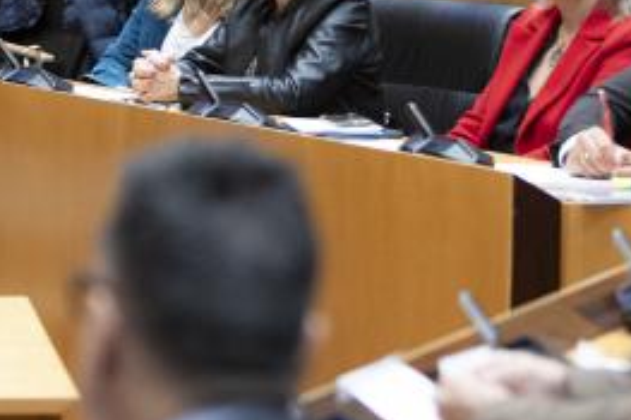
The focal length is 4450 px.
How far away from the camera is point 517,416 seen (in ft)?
15.1

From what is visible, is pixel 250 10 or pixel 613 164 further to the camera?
pixel 250 10

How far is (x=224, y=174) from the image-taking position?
3.21m

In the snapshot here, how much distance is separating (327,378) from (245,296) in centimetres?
486

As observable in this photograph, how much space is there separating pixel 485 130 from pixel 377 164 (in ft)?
4.31

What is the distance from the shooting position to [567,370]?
4.83m

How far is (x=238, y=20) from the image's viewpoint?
31.4ft

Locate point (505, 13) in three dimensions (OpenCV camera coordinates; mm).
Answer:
(401, -416, 9406)

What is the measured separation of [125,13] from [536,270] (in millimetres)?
3655

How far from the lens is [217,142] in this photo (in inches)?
131

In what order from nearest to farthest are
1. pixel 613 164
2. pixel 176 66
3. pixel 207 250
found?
pixel 207 250 < pixel 613 164 < pixel 176 66

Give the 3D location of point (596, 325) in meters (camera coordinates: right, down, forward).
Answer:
(0.35, 0.14, 5.48)

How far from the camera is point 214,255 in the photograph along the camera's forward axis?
313cm

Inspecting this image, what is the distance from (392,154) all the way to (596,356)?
7.97 ft

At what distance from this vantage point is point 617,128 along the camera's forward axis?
8456mm

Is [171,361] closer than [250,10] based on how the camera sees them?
Yes

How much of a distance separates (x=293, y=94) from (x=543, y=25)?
0.54 metres

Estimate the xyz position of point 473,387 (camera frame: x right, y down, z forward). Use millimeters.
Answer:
(169, 189, 4744)

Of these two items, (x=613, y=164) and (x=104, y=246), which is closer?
(x=104, y=246)

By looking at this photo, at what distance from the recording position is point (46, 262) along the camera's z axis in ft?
29.1

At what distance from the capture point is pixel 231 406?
313 centimetres

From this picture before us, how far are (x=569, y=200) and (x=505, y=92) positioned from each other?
1.87 meters

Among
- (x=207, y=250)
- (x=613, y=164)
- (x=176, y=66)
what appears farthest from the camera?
(x=176, y=66)
